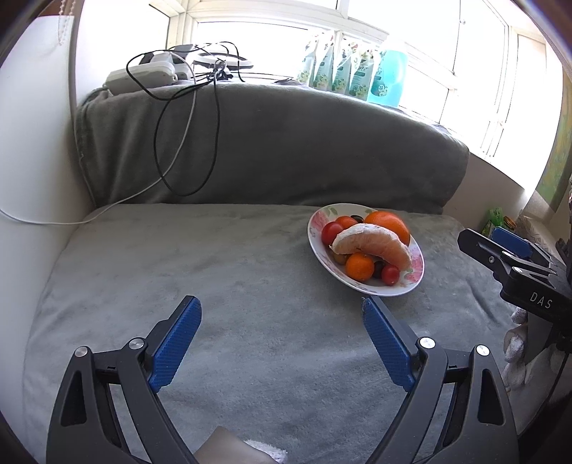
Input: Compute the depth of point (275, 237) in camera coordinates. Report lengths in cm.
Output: 31.2 centimetres
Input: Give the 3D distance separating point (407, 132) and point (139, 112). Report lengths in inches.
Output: 18.0 inches
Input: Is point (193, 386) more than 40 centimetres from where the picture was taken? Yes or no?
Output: no
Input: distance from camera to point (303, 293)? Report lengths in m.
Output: 0.249 metres
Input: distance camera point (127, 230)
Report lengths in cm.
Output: 27.7 centimetres
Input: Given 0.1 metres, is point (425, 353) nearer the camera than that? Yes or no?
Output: yes
